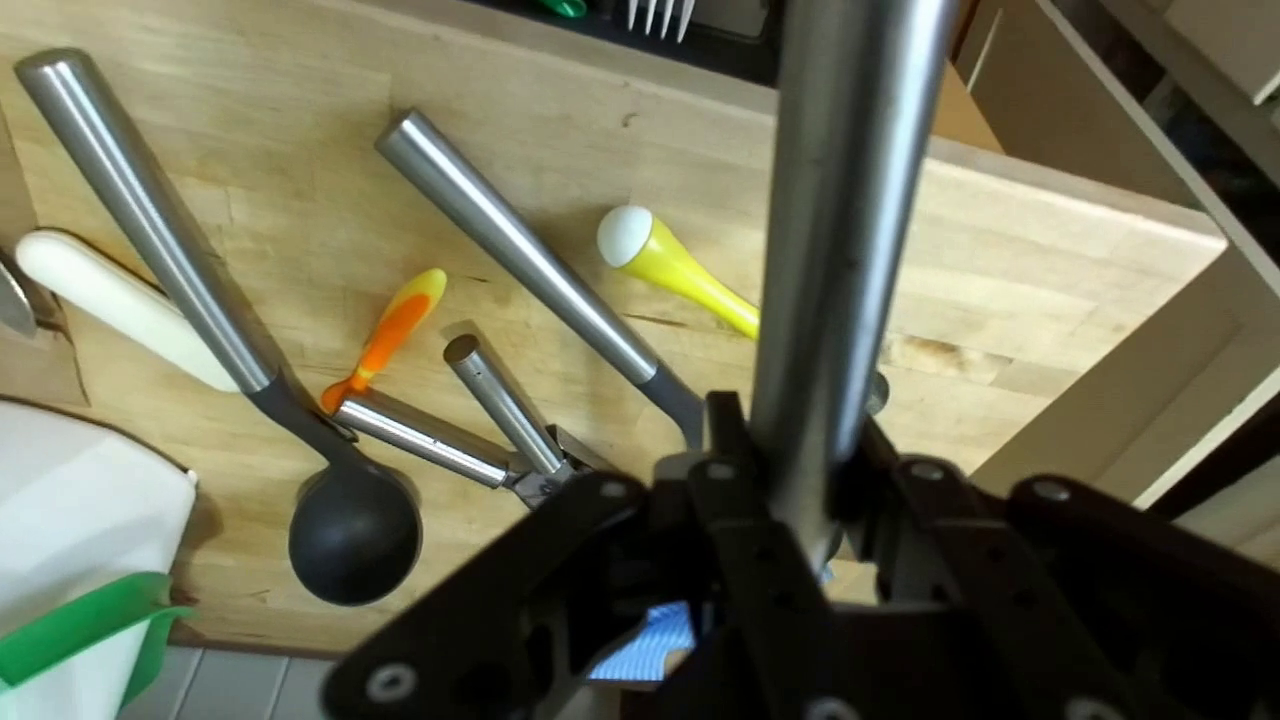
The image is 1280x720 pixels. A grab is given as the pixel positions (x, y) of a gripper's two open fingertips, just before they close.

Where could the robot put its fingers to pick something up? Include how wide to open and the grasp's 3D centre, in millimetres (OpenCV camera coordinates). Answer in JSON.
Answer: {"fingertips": [[464, 395], [565, 377]], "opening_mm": 57, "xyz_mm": [-69, 13, 390]}

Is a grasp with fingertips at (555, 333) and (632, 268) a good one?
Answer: Yes

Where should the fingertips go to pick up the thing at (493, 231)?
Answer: [[509, 296], [643, 269]]

